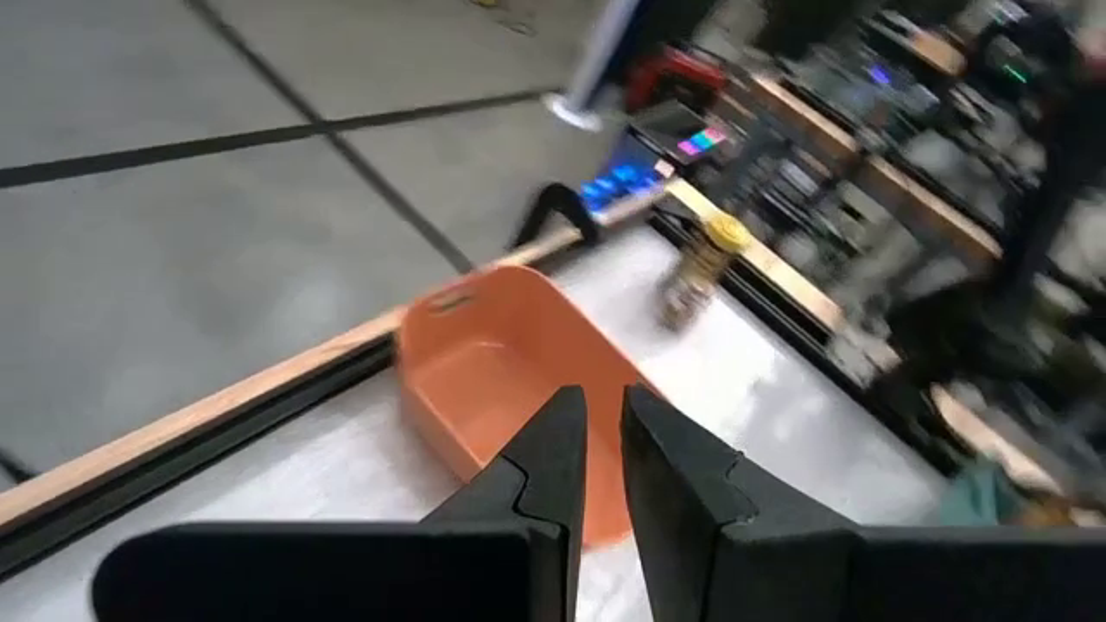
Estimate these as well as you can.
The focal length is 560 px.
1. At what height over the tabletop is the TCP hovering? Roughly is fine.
28 centimetres
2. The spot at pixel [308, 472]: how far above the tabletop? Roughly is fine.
0 centimetres
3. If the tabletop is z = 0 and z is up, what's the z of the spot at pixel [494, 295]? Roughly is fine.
5 centimetres
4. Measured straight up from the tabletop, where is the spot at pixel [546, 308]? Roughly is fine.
6 centimetres
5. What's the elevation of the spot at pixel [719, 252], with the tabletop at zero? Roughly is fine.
8 centimetres
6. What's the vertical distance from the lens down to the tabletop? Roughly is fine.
36 centimetres
